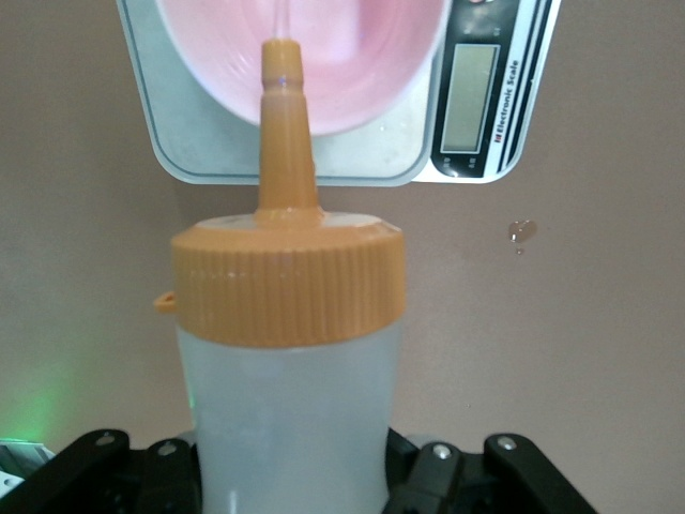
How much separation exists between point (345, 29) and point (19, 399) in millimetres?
454

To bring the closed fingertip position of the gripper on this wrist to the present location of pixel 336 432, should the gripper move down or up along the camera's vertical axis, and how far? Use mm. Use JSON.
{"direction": "up", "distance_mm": 21}

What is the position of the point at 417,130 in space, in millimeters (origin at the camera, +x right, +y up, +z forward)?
(37, 65, 209)

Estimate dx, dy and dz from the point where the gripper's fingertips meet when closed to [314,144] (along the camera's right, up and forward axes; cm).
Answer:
(-0.5, 11.9, 5.1)

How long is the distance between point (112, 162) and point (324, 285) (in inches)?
9.33

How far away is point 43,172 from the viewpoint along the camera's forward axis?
0.872 feet

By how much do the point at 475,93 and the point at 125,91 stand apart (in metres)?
0.20

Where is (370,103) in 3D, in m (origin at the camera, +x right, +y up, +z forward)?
(0.011, 0.066, 0.176)

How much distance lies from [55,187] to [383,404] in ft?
0.90

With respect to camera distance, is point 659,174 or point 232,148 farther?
point 659,174

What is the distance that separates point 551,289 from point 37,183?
364mm

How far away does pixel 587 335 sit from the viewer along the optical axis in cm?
32.9

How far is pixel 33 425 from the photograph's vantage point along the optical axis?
0.42 metres

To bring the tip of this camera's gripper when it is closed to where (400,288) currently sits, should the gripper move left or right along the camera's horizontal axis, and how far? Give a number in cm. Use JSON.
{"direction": "right", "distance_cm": 2.6}

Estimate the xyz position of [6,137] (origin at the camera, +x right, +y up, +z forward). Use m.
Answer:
(-0.209, 0.075, 0.253)

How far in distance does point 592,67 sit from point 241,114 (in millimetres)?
194

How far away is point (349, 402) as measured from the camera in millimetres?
94

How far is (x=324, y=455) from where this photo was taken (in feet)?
0.30

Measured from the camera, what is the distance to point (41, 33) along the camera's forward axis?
0.22 meters

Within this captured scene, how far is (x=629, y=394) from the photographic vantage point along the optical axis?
366 millimetres

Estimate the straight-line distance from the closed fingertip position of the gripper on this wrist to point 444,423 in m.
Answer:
0.27

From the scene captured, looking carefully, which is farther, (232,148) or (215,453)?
(232,148)

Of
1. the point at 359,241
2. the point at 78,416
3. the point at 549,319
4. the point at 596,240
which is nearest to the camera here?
the point at 359,241

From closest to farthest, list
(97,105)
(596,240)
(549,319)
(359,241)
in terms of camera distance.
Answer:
(359,241), (97,105), (596,240), (549,319)

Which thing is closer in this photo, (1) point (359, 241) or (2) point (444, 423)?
(1) point (359, 241)

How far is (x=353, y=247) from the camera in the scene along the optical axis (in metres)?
0.09

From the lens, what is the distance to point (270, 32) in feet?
0.56
